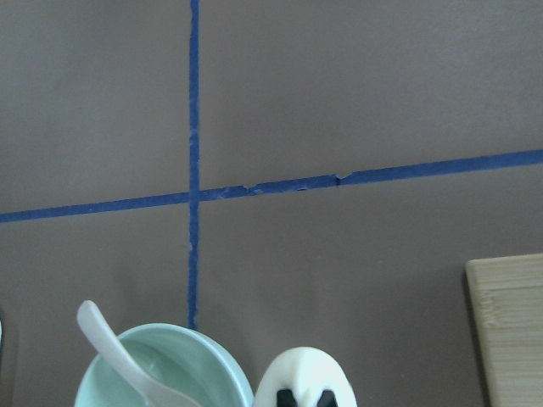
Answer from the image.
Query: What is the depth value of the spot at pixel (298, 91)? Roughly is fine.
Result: That's 0.34 m.
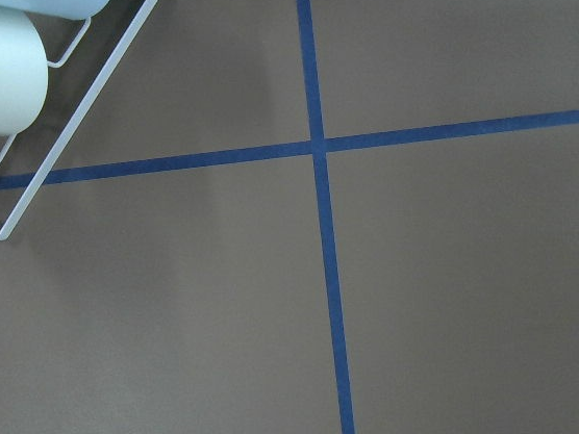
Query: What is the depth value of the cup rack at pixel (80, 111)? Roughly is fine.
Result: That's 0.35 m.
